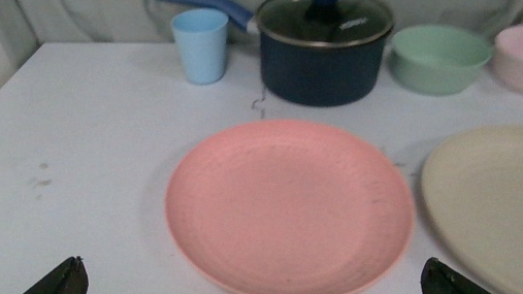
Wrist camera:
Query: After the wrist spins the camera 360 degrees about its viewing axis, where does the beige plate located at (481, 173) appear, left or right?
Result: Right
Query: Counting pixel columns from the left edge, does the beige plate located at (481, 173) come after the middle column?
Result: Yes
